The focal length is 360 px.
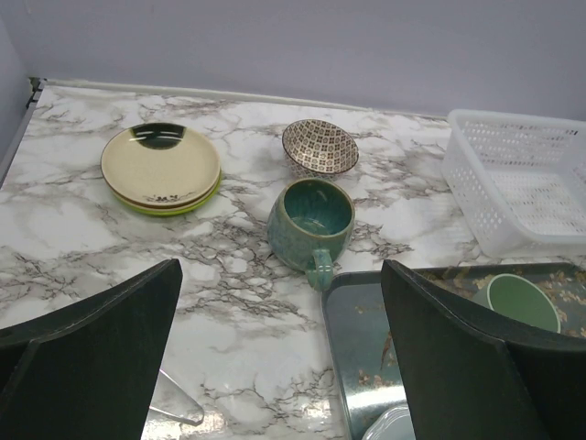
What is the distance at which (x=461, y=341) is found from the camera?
8.0 centimetres

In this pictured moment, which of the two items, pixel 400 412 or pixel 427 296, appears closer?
pixel 427 296

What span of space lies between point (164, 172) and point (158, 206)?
0.064 metres

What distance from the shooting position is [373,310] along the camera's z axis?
447 millimetres

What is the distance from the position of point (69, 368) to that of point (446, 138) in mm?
758

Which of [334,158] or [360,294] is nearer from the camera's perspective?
[360,294]

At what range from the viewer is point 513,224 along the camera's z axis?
1.485 feet

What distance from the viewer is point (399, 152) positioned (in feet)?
2.160

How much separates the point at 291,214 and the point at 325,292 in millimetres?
113

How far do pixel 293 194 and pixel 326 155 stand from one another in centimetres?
15.8

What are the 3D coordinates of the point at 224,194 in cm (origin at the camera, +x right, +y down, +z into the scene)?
(-10.2, -4.3, 51.5)

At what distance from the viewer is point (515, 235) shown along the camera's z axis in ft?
1.501

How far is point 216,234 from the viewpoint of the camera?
18.61 inches

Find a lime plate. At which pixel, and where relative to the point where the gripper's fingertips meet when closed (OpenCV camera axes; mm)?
(183,205), offset (-138, -43, 313)

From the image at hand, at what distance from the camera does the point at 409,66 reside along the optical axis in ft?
2.214

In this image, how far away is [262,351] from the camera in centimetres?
39.4

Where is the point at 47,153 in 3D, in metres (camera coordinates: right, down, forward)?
(-0.347, -0.099, 0.496)

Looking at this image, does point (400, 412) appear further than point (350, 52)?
No
